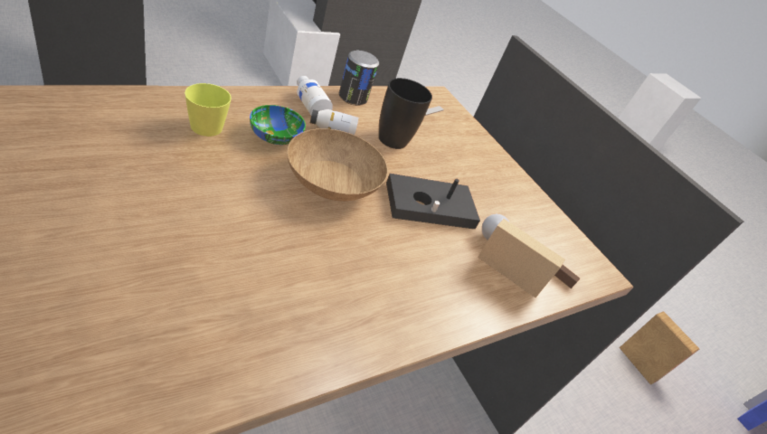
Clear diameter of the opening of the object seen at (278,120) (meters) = 0.107
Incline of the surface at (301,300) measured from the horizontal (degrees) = 0
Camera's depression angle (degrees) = 41
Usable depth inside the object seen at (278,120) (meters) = 0.037
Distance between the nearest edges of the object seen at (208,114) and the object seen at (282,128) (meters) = 0.042
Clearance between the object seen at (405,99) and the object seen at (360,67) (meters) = 0.087
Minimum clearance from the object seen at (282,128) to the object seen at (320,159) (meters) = 0.019
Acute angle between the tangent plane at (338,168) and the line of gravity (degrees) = 89
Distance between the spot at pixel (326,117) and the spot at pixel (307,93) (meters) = 0.088
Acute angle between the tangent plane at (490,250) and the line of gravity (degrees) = 0
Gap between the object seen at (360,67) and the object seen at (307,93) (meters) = 0.063
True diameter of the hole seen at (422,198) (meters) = 0.039
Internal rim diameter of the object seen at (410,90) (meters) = 0.094
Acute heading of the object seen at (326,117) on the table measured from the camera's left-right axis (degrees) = 2
